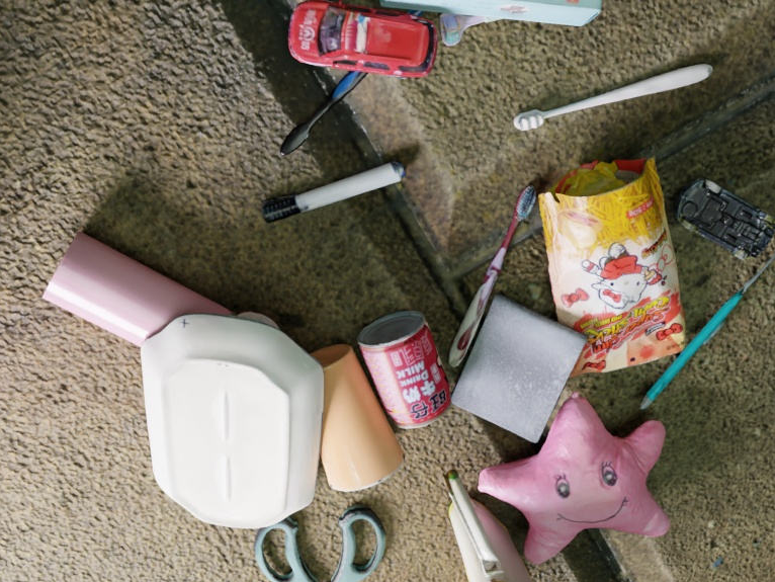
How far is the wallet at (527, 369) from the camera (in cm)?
88.8
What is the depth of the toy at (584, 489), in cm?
93.3
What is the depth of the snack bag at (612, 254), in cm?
86.1
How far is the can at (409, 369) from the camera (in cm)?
86.5
